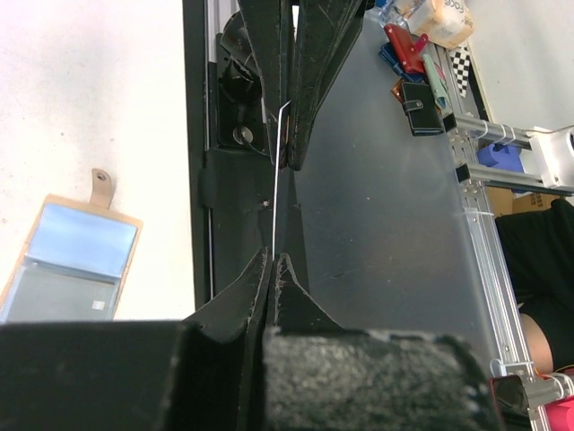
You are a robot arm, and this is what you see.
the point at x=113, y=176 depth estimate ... 0.423 metres
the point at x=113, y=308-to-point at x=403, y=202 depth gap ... 0.244 metres
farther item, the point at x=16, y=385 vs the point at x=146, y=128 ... The point at x=146, y=128
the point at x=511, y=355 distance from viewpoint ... 0.627 metres
